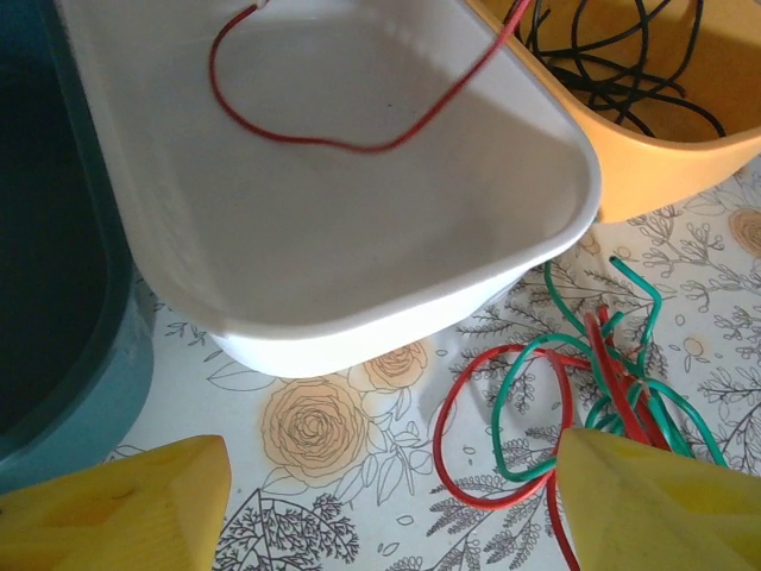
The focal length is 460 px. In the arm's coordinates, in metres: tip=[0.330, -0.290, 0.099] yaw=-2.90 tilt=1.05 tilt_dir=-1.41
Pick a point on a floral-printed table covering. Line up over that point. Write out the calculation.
Floral-printed table covering: at (337, 490)
Spot straight below the gripper: (364, 513)
Error right in the picture ≈ -0.010 m
Error up in the picture ≈ 0.008 m
Picture right, in the arm's axes = (cos(yaw), sin(yaw)) = (cos(-2.90), sin(-2.90)) = (-0.971, -0.239)
Picture up, in the arm's axes = (-sin(yaw), cos(yaw)) = (0.239, -0.971)
Move = error right * picture right + error up * picture up = -0.010 * (-0.971, -0.239) + 0.008 * (0.239, -0.971) = (0.012, -0.005) m
Target = tip + move = (0.330, -0.290) + (0.012, -0.005) = (0.342, -0.295) m
Distance to move = sqrt(0.012^2 + (-0.005)^2) = 0.013 m
Already lined up (within 0.02 m)? 0.013 < 0.02, so yes
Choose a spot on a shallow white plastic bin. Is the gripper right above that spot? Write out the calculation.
Shallow white plastic bin: at (318, 258)
Spot straight below the gripper: (364, 513)
Error right in the picture ≈ -0.023 m
Error up in the picture ≈ 0.103 m
Picture right, in the arm's axes = (cos(yaw), sin(yaw)) = (cos(-2.90), sin(-2.90)) = (-0.971, -0.239)
Picture up, in the arm's axes = (-sin(yaw), cos(yaw)) = (0.239, -0.971)
Move = error right * picture right + error up * picture up = -0.023 * (-0.971, -0.239) + 0.103 * (0.239, -0.971) = (0.047, -0.095) m
Target = tip + move = (0.330, -0.290) + (0.047, -0.095) = (0.377, -0.385) m
Distance to move = sqrt(0.047^2 + (-0.095)^2) = 0.106 m
Lined up (within 0.02 m)? 0.106 >= 0.02, so no
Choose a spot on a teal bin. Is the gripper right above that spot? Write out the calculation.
Teal bin: at (75, 336)
Spot straight below the gripper: (364, 513)
Error right in the picture ≈ -0.113 m
Error up in the picture ≈ 0.060 m
Picture right, in the arm's axes = (cos(yaw), sin(yaw)) = (cos(-2.90), sin(-2.90)) = (-0.971, -0.239)
Picture up, in the arm's axes = (-sin(yaw), cos(yaw)) = (0.239, -0.971)
Move = error right * picture right + error up * picture up = -0.113 * (-0.971, -0.239) + 0.060 * (0.239, -0.971) = (0.124, -0.031) m
Target = tip + move = (0.330, -0.290) + (0.124, -0.031) = (0.454, -0.321) m
Distance to move = sqrt(0.124^2 + (-0.031)^2) = 0.128 m
Lined up (within 0.02 m)? 0.128 >= 0.02, so no
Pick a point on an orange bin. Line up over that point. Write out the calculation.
Orange bin: at (651, 173)
Spot straight below the gripper: (364, 513)
Error right in the picture ≈ 0.115 m
Error up in the picture ≈ 0.124 m
Picture right, in the arm's axes = (cos(yaw), sin(yaw)) = (cos(-2.90), sin(-2.90)) = (-0.971, -0.239)
Picture up, in the arm's axes = (-sin(yaw), cos(yaw)) = (0.239, -0.971)
Move = error right * picture right + error up * picture up = 0.115 * (-0.971, -0.239) + 0.124 * (0.239, -0.971) = (-0.082, -0.148) m
Target = tip + move = (0.330, -0.290) + (-0.082, -0.148) = (0.248, -0.438) m
Distance to move = sqrt((-0.082)^2 + (-0.148)^2) = 0.169 m
Already lined up (within 0.02 m)? 0.169 >= 0.02, so no
